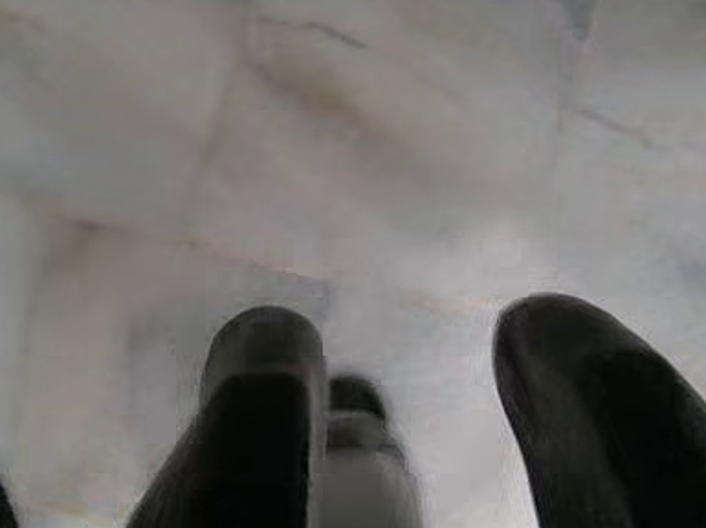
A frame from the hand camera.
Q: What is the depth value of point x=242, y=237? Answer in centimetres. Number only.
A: 63.8
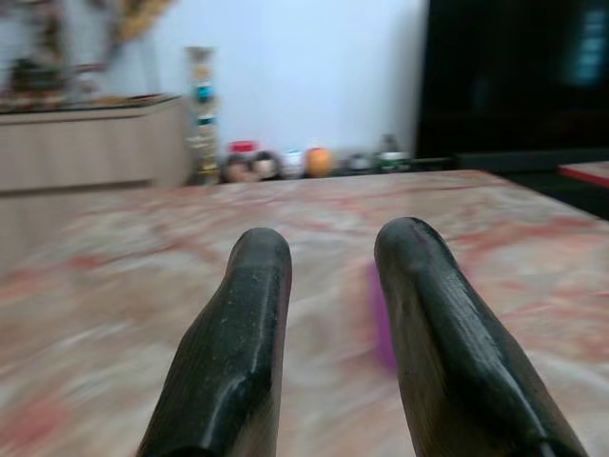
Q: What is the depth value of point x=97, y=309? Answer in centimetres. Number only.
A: 42.3
